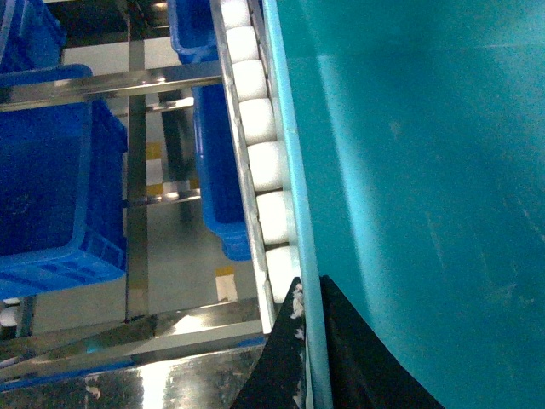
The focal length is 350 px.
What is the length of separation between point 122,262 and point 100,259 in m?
0.060

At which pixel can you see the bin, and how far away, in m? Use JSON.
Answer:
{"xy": [409, 170], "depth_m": 0.199}

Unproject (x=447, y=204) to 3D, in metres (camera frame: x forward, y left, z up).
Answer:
(0.194, -0.095, 0.004)

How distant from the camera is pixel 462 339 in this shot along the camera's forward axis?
0.170m

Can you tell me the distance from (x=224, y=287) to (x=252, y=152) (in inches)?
25.97

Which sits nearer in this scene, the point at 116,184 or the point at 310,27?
the point at 310,27

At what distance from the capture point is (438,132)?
208 mm

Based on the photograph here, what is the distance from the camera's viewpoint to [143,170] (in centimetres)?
72.0

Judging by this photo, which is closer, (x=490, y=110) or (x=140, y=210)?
(x=490, y=110)

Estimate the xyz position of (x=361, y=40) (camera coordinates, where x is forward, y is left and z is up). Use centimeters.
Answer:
(21.3, -5.1, 10.6)

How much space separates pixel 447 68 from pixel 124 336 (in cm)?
49.9

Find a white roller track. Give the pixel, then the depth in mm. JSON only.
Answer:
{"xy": [256, 145], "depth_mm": 224}

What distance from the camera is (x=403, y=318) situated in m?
0.170

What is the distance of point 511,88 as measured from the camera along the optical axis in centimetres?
21.9

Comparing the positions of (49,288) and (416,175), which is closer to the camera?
(416,175)

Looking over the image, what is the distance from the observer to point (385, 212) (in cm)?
18.9

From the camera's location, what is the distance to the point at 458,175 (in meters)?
0.200

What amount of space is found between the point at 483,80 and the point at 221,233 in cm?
33.3

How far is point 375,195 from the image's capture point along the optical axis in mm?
192
